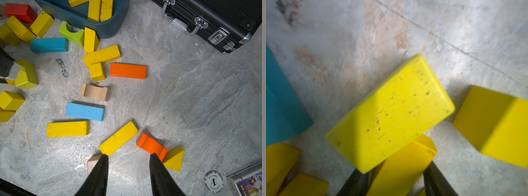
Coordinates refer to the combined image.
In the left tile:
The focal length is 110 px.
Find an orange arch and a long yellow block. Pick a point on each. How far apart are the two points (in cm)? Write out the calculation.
Orange arch: pixel (151, 146), depth ≈ 24.4 cm
Long yellow block: pixel (119, 138), depth ≈ 24.9 cm
Gap across the image ≈ 7.4 cm
Depth gap = 24.9 − 24.4 = 0.5 cm
Distance = √(gap across the image² + depth gap²) = √(7.4² + 0.5²) = 7.4 cm
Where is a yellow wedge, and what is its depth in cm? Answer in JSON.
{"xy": [174, 158], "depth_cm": 22.9}
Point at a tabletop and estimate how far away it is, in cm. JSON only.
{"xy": [205, 101], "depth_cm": 27.7}
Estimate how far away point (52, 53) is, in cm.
29.1
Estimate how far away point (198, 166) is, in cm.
25.5
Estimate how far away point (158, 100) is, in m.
0.277
